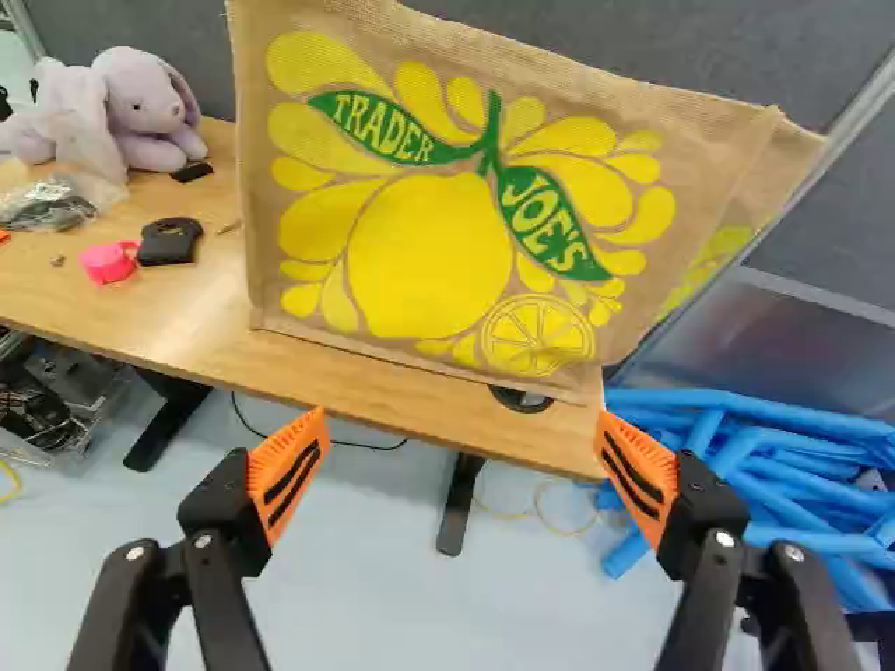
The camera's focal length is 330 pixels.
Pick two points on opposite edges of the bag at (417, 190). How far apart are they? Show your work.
Real span ≈ 43.1 cm
Opposite edges: (237, 140), (712, 274)
Span in pixels = sqrt((712 - 237)^2 + (274 - 140)^2) = 494 px
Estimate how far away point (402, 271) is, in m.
0.365
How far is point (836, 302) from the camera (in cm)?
82.8
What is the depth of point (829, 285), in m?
0.799
